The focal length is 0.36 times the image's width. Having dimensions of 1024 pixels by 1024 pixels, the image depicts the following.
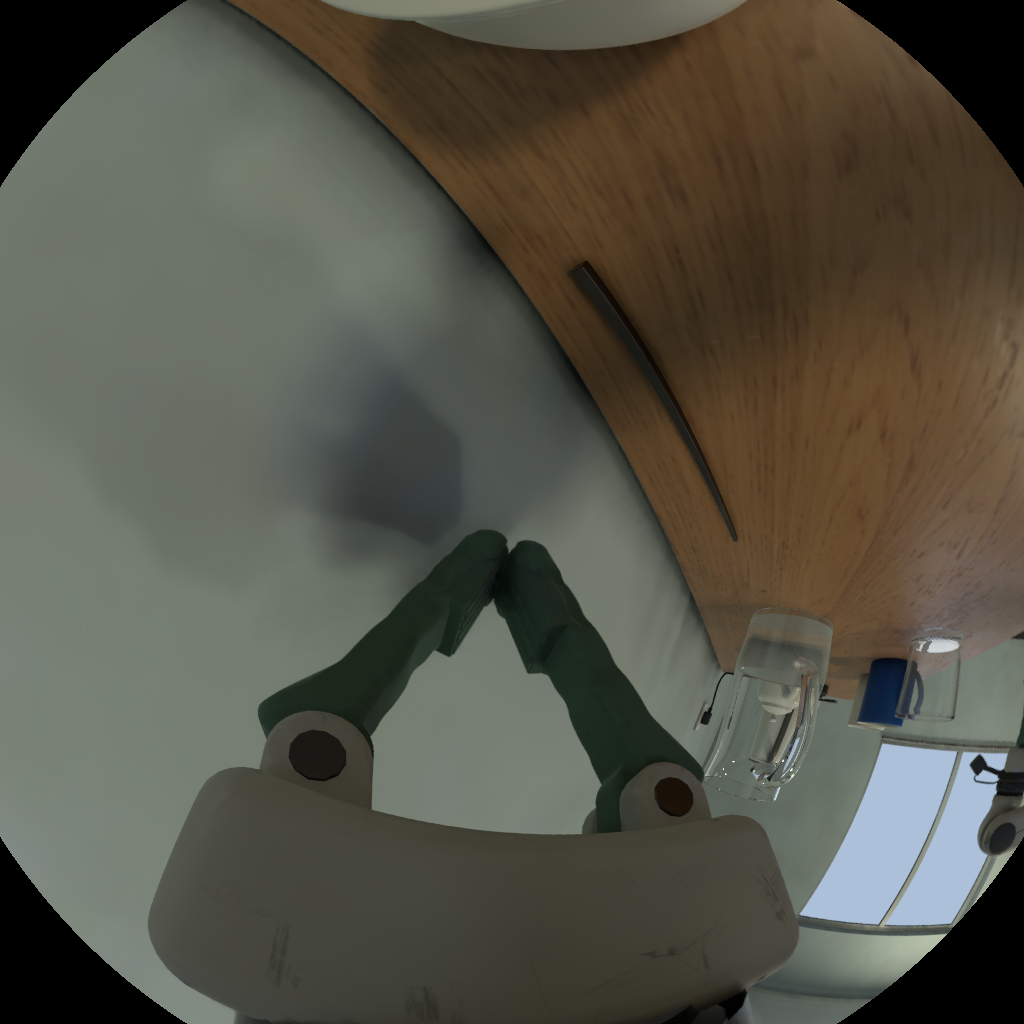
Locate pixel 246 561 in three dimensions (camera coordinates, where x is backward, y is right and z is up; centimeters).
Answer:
(-9.1, -8.2, -1.5)

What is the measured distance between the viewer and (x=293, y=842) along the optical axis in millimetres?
22

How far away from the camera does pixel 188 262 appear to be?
60 millimetres

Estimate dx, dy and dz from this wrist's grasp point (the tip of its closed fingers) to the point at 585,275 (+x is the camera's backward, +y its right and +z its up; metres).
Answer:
(0.016, 0.032, 0.111)

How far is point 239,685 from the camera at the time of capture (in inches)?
3.47

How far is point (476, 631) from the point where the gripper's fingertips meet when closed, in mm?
51

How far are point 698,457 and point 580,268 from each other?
122mm

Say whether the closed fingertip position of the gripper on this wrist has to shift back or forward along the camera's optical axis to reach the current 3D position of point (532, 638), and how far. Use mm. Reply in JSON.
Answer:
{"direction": "back", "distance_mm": 31}

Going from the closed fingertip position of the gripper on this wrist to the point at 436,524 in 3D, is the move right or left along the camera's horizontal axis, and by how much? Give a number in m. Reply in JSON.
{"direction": "left", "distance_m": 0.026}

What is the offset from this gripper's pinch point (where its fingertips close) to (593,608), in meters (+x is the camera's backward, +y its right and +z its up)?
(-0.114, 0.062, -0.048)

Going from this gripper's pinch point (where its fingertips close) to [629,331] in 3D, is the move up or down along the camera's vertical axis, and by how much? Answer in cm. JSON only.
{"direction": "up", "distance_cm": 9.6}

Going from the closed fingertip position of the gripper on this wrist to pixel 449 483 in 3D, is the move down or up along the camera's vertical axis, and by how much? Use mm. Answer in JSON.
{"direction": "up", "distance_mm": 32}

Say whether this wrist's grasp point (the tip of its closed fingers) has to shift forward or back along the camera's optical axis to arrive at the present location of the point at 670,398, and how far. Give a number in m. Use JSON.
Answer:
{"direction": "forward", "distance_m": 0.025}

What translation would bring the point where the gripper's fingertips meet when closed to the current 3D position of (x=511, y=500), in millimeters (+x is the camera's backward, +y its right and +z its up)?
(-41, 4, 26)

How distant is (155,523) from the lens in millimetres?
69

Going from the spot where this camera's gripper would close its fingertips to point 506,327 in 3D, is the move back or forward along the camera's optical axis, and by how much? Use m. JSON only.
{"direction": "forward", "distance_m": 0.026}

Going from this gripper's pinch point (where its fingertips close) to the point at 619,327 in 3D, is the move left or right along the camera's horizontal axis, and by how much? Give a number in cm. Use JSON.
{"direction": "right", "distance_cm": 4.9}

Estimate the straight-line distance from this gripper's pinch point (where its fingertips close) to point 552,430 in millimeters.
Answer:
91
